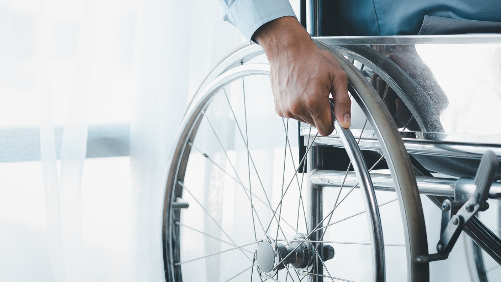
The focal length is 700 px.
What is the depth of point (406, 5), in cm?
87.6
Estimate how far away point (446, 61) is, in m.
0.772
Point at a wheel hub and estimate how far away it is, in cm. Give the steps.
Location: (288, 254)
Endpoints: (254, 256), (332, 250)
Size in the image = √((332 − 254)² + (256 − 250)²) = 78 px
Physical size ≈ 10.3 cm
Depth = focal length × physical size / size in the image = 700 × 10.3 / 78 = 92.4 cm
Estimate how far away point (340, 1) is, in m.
0.971
